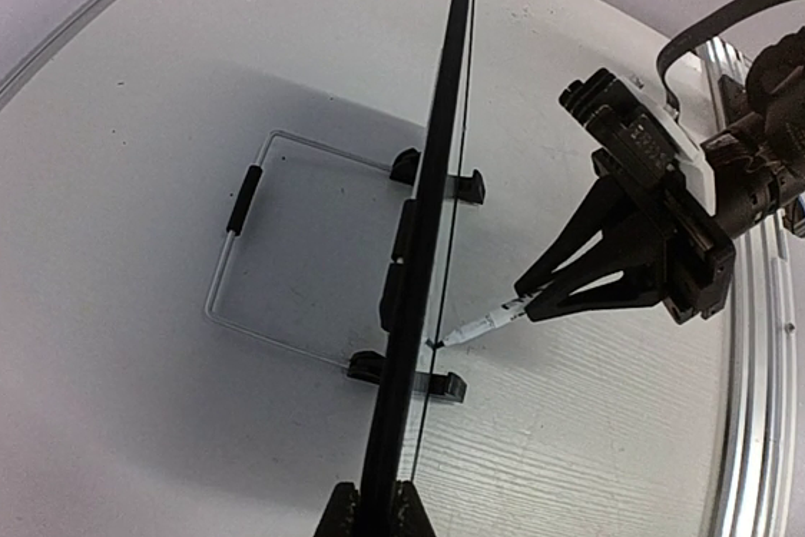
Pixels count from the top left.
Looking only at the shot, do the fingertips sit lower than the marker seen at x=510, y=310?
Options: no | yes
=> yes
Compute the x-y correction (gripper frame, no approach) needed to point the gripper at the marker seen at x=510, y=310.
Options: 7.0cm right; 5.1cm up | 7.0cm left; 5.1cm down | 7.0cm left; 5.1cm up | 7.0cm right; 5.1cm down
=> 7.0cm right; 5.1cm down
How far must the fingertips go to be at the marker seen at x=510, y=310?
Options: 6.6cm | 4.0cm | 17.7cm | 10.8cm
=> 17.7cm
